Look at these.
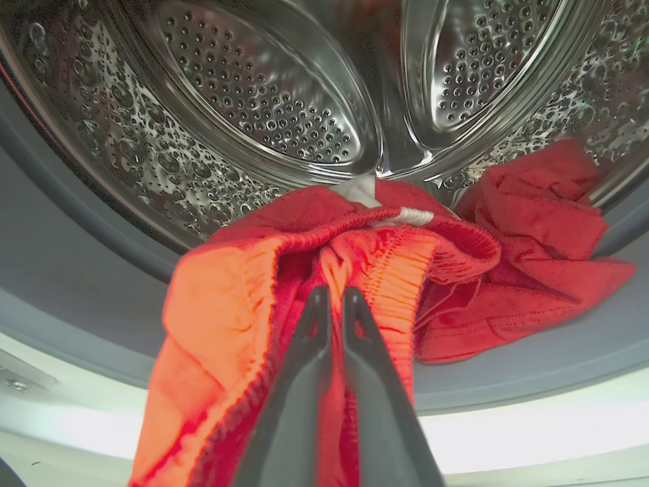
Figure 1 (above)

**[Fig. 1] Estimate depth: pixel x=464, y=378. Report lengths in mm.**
Approximately 172 millimeters

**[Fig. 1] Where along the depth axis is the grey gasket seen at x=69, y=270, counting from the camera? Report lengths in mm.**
Approximately 129 millimeters

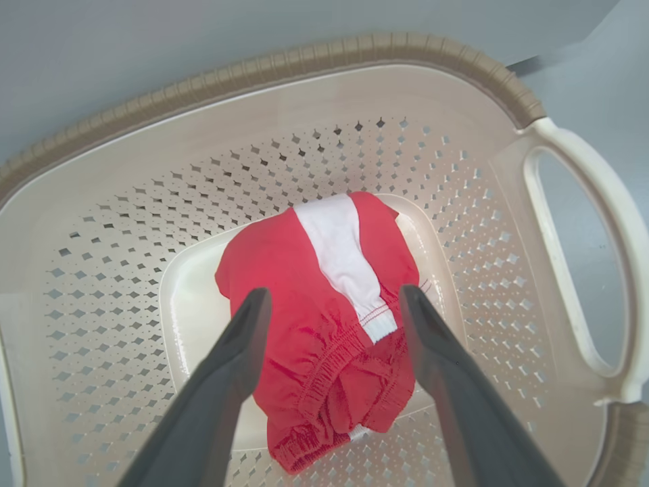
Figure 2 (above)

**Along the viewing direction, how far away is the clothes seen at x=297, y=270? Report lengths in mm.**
Approximately 177 millimeters

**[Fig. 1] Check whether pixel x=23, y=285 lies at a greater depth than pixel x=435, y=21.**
No

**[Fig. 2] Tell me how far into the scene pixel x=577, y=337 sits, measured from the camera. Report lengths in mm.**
Approximately 136 millimeters

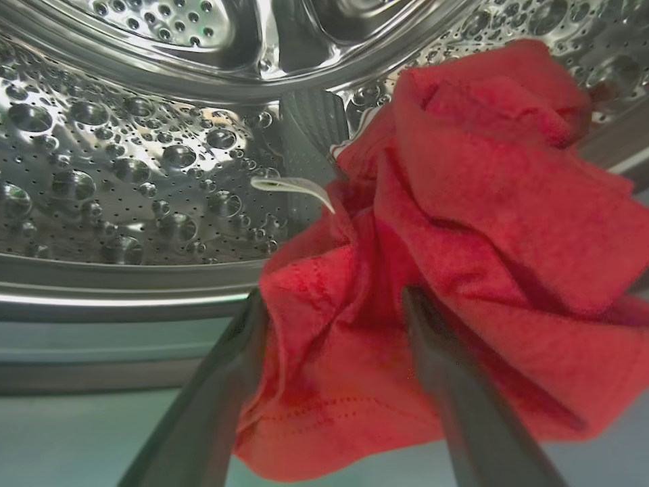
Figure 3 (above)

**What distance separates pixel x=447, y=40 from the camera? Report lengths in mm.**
Approximately 288 millimeters

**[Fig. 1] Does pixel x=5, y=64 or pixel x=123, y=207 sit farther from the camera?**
Pixel x=123, y=207

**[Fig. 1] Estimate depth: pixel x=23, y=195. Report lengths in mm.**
Approximately 124 millimeters

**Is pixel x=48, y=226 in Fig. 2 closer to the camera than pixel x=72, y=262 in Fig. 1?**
No

